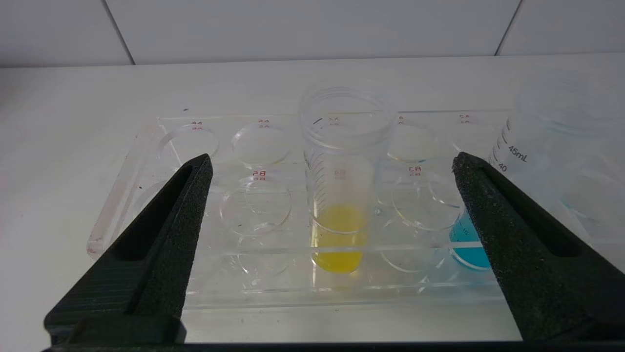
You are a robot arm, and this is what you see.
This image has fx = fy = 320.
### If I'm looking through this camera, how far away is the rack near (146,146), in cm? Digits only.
26.4

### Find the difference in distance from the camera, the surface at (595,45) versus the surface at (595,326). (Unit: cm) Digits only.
28.9

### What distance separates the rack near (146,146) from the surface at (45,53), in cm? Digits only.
18.7

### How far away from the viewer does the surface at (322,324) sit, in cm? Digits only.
17.6

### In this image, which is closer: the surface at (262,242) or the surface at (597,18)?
surface at (262,242)

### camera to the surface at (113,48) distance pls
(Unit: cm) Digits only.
33.0

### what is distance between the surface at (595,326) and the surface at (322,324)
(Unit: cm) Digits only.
13.8

